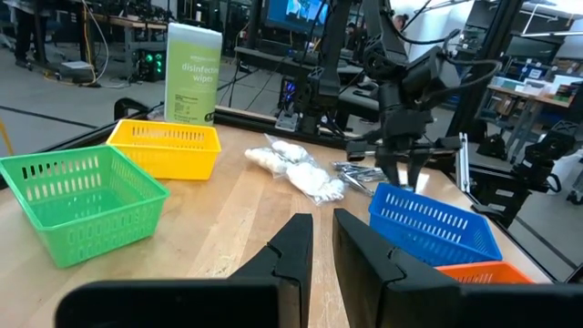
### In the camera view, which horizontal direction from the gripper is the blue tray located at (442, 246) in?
Right

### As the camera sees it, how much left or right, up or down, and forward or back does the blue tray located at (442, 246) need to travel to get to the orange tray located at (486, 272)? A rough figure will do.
3 centimeters to the right / 2 centimeters down / 3 centimeters back

